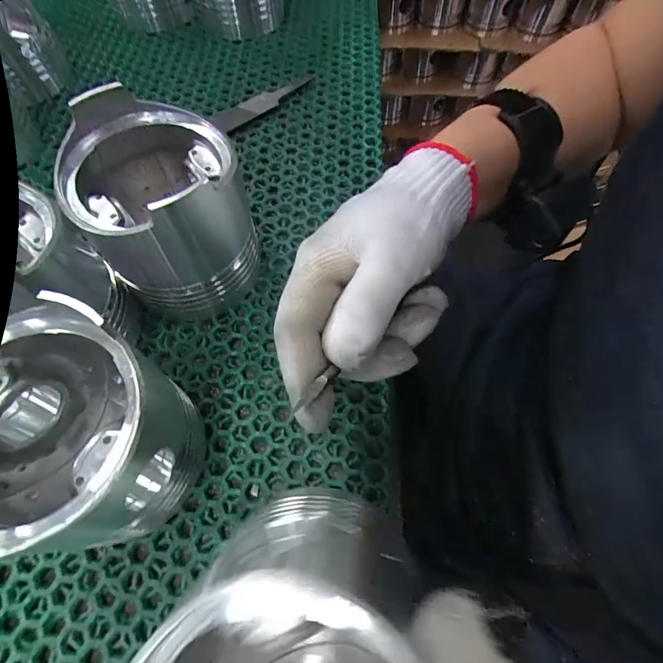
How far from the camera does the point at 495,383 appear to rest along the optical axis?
32.5 cm

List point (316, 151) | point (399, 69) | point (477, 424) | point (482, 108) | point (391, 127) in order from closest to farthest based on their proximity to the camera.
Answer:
point (482, 108) < point (316, 151) < point (477, 424) < point (399, 69) < point (391, 127)

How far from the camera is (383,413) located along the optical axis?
22.0 centimetres

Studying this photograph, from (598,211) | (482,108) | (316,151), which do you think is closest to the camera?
(598,211)

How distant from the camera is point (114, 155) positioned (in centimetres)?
20.7

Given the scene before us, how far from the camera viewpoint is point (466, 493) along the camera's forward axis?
0.34 m

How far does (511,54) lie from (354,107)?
0.66 meters

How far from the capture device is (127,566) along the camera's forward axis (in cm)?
18.8

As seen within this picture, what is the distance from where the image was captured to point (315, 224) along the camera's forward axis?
279 millimetres

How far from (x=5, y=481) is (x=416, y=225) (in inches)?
8.18

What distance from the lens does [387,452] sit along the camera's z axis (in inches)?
8.29

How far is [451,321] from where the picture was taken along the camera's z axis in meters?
0.36

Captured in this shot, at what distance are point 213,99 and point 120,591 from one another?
351mm

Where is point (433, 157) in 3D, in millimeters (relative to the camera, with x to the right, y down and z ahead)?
(54, -92, 207)

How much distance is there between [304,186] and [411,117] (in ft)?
2.46

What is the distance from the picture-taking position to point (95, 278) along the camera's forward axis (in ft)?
0.67

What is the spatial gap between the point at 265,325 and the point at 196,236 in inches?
2.67

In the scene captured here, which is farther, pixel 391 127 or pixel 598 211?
pixel 391 127

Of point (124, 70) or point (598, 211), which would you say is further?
point (124, 70)

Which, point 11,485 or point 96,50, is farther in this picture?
point 96,50

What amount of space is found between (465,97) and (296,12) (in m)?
0.63

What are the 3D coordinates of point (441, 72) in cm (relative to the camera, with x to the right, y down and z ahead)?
(22.4, -52.7, 79.6)

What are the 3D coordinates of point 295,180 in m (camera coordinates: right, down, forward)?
(-0.027, -0.114, 0.296)
